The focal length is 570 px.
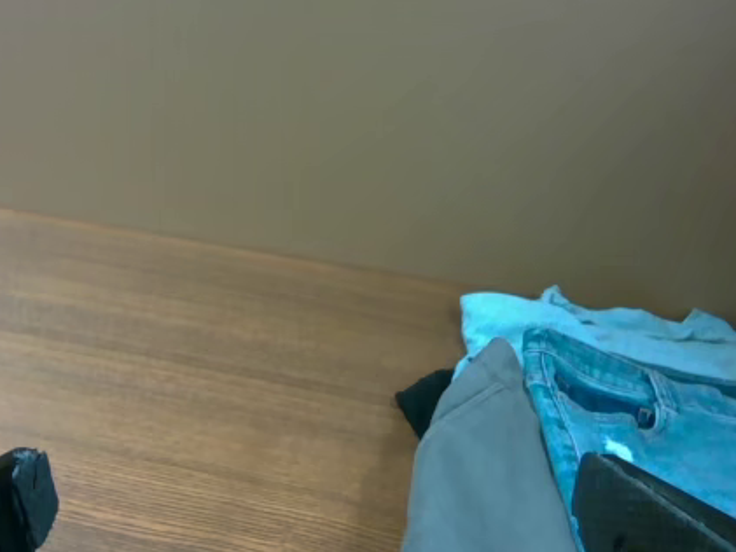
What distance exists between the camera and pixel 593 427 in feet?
1.303

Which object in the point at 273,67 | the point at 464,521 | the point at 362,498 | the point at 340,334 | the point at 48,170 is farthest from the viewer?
the point at 48,170

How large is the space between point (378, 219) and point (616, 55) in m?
0.268

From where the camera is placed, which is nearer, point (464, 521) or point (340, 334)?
point (464, 521)

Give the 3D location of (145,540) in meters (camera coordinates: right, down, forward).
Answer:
(-0.115, 0.137, 0.282)

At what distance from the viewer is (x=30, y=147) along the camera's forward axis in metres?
0.577

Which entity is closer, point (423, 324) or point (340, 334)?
point (340, 334)

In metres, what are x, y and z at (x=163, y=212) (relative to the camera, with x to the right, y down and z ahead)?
(-0.227, -0.071, 0.610)

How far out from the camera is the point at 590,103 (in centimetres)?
55.6

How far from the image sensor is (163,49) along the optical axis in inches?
20.99

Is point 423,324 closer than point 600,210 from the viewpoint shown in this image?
Yes

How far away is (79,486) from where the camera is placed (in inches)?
11.92

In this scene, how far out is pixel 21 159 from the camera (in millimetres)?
583

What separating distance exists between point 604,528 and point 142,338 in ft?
1.341

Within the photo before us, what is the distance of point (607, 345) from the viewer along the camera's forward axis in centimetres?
53.0

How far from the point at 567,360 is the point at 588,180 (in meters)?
0.213

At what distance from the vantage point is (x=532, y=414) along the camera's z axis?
1.229 feet

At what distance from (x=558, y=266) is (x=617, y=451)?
0.285 metres

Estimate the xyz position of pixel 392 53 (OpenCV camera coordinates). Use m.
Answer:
(0.022, -0.210, 0.535)

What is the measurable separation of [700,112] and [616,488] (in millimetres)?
574

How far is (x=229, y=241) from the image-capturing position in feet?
2.049

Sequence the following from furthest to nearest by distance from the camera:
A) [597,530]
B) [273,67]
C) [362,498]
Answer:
1. [273,67]
2. [362,498]
3. [597,530]

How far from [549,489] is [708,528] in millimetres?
265
